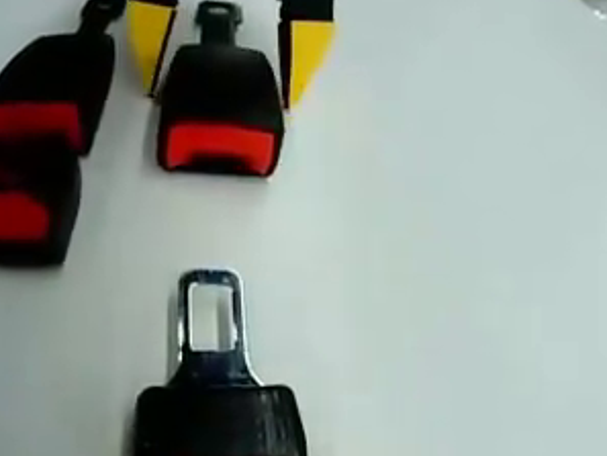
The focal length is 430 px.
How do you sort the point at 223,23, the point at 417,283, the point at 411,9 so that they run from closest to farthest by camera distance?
the point at 417,283
the point at 223,23
the point at 411,9

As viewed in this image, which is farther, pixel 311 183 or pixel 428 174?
pixel 428 174

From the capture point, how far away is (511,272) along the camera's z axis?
20.9 cm

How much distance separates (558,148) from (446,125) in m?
0.126

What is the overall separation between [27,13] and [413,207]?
0.278 m

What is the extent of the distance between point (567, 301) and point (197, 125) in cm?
21.4

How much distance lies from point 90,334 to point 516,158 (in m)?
0.273

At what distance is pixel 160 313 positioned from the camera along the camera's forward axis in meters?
0.145

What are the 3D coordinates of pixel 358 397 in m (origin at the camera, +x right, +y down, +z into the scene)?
(0.022, 0.061, 0.150)

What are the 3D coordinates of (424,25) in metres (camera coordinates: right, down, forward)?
(0.113, -0.180, 0.348)

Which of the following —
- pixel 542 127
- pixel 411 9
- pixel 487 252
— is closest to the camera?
pixel 487 252

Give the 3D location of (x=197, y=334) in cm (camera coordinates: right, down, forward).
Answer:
(-3.7, 3.7, 14.4)

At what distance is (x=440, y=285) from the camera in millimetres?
189

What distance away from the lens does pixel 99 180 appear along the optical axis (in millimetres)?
169

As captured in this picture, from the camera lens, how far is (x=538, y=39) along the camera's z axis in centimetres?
45.8

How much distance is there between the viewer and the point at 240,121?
166 mm

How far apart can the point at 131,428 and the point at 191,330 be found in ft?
0.132

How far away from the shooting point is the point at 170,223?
167 mm

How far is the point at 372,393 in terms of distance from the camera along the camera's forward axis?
0.152 meters

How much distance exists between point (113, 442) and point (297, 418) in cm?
6.0

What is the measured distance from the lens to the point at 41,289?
0.136 metres

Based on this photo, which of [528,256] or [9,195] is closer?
[9,195]
